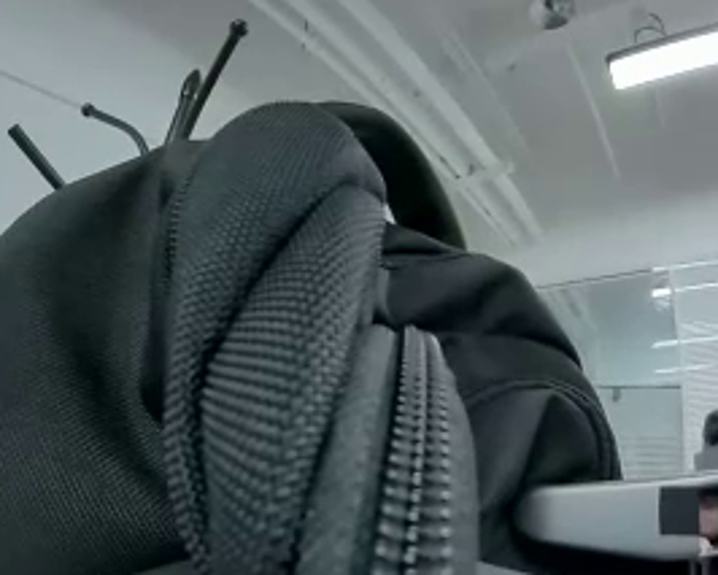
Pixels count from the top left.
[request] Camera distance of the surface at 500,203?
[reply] 2.63 meters.
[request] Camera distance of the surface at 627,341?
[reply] 2.55 meters.
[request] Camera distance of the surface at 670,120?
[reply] 2.44 meters.
